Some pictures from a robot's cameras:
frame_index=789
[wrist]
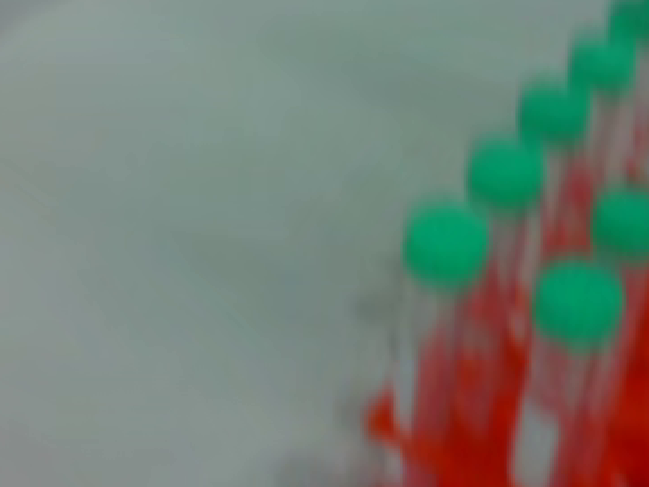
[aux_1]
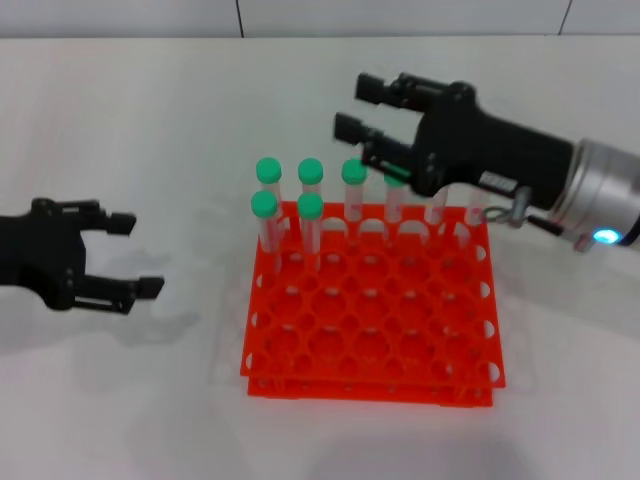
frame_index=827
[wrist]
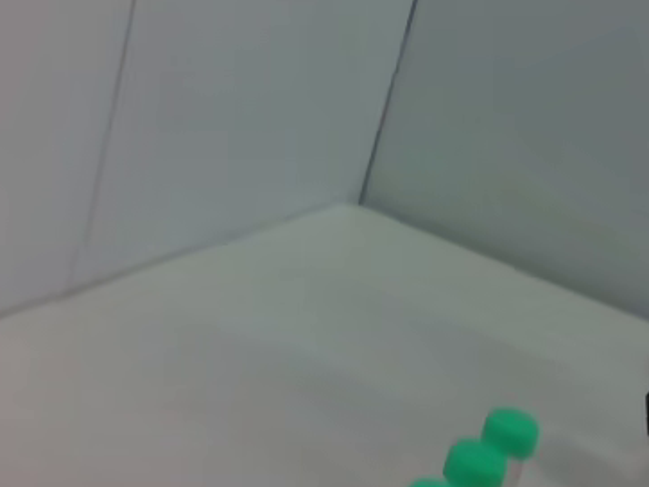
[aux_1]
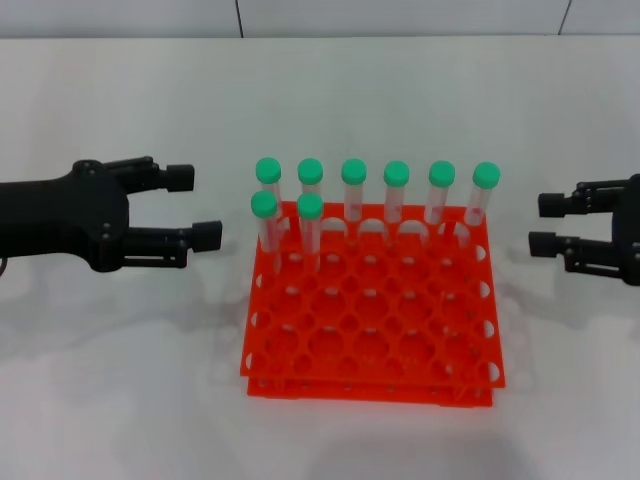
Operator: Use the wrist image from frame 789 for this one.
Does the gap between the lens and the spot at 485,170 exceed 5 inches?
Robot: Yes.
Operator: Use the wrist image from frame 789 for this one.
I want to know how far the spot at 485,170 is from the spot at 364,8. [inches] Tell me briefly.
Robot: About 12.7 inches apart.
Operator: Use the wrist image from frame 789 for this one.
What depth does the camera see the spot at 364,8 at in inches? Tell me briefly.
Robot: Looks like 22.6 inches.
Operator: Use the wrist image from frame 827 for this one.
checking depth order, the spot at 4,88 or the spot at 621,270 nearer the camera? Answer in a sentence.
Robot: I'd say the spot at 4,88.
